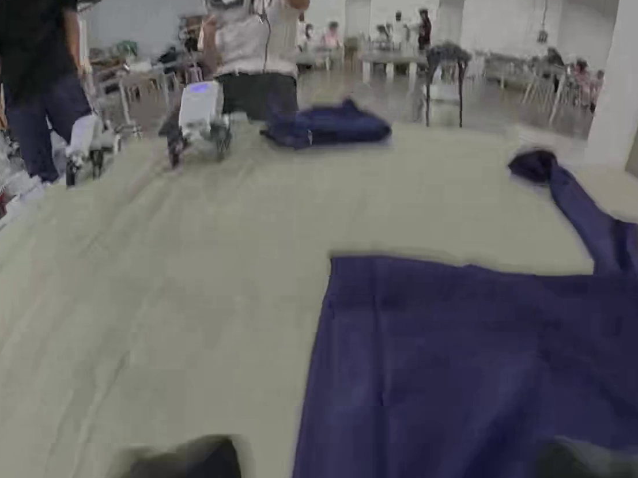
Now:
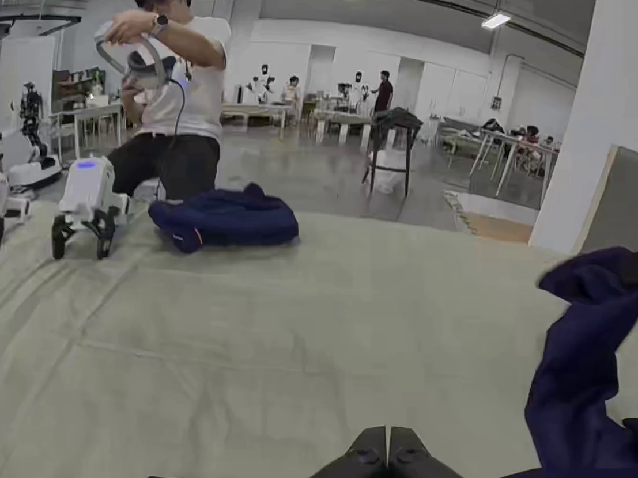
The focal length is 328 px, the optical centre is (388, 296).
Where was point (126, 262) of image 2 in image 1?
[246, 161]
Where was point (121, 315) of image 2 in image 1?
[261, 187]
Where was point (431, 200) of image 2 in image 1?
[485, 130]
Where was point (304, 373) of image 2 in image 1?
[423, 210]
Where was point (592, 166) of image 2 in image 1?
[634, 90]
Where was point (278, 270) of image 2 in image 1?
[382, 157]
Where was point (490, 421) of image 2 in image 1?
[560, 245]
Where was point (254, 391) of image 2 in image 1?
[389, 218]
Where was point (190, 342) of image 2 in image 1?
[329, 196]
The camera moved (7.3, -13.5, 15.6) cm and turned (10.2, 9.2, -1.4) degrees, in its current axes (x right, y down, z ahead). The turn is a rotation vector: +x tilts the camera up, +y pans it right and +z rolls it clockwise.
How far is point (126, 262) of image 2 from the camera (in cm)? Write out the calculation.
Match in image 1: (246, 161)
Lens distortion: too large to triangulate
Depth ~ 47.5 cm
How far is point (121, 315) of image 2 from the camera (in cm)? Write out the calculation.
Match in image 1: (261, 187)
Lens distortion: too large to triangulate
Depth ~ 36.9 cm
